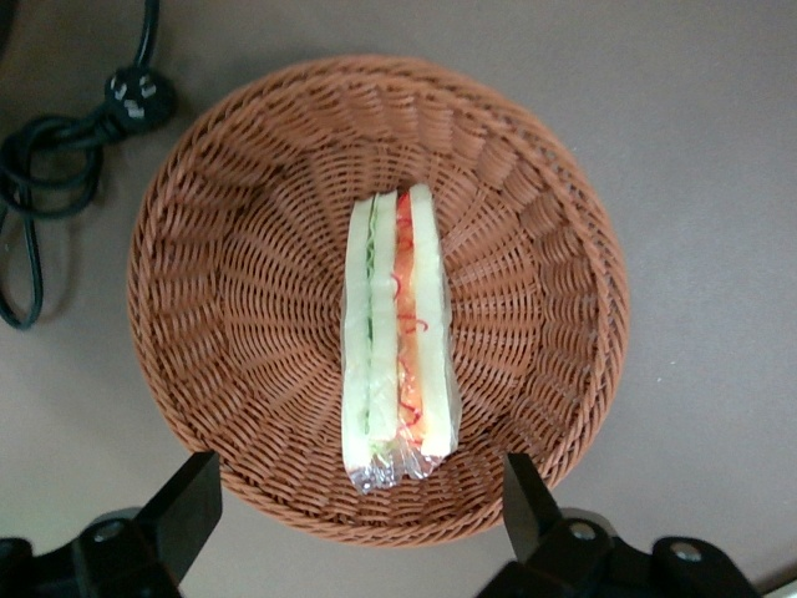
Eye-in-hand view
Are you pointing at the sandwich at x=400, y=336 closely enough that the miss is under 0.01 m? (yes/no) No.
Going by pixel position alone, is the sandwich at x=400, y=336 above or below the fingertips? Above.
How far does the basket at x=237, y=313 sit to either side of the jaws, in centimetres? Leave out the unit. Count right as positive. -10.0
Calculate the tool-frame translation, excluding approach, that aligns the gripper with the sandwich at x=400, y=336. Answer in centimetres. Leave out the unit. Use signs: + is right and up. (1.2, 2.2)
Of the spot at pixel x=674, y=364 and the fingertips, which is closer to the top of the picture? The spot at pixel x=674, y=364.
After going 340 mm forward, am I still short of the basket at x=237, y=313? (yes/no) No.
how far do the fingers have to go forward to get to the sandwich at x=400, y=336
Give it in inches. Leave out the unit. 3.5
